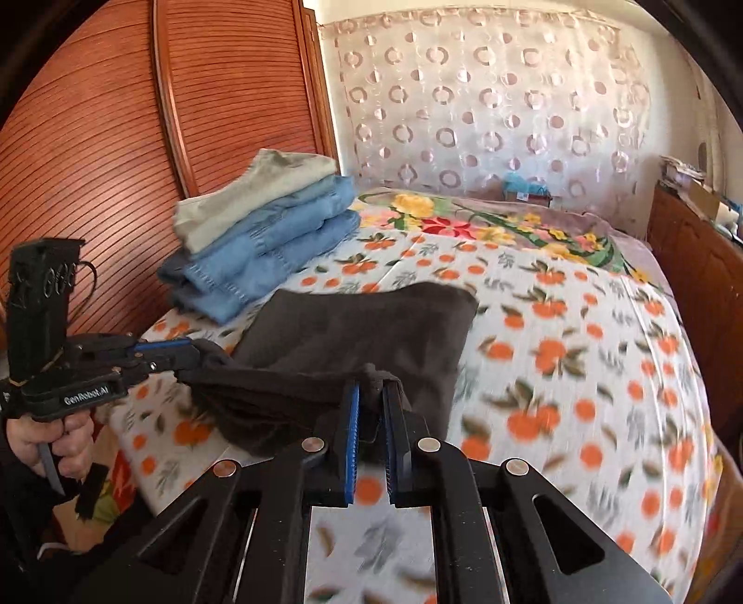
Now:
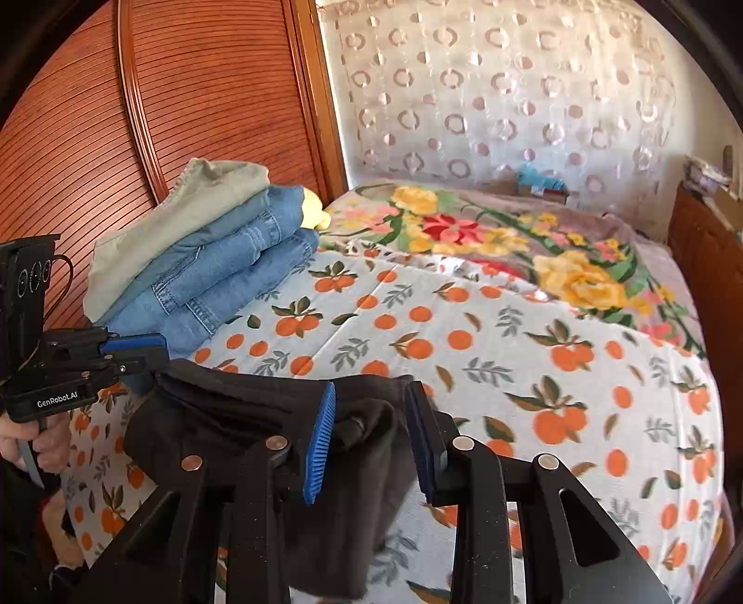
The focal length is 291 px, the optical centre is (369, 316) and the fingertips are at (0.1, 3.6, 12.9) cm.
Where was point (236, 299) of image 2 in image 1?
[307, 252]
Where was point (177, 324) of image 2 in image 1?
[261, 265]
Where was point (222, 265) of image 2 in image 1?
[301, 224]
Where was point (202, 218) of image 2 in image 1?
[292, 185]
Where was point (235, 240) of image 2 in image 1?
[311, 206]
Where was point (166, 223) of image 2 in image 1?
[258, 188]
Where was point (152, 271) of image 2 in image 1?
[251, 219]
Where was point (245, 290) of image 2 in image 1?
[314, 246]
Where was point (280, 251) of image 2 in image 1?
[338, 221]
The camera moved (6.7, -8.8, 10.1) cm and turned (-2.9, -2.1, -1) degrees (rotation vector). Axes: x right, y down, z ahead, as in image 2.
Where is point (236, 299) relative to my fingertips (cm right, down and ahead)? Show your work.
In image 1: (307, 252)
Lens distortion: too large to triangulate
Estimated depth ≈ 26.8 cm
Right of the camera ≈ -13.2 cm
Down from the camera ≈ -1.7 cm
Offset = (right, down, depth) - fingertips = (-13.2, -1.7, 26.8) - (0.1, 3.6, 12.9) = (-13.3, -5.3, 13.9) cm
Between the fingers? no
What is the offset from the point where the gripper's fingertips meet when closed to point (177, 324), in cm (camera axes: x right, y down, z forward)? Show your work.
In image 1: (261, 265)
Lens distortion: too large to triangulate
Estimated depth ≈ 23.0 cm
Right of the camera ≈ -18.0 cm
Down from the camera ≈ 0.7 cm
Offset = (right, down, depth) - fingertips = (-18.0, 0.7, 23.0) - (0.1, 3.6, 12.9) = (-18.1, -2.9, 10.1) cm
Between the fingers? no
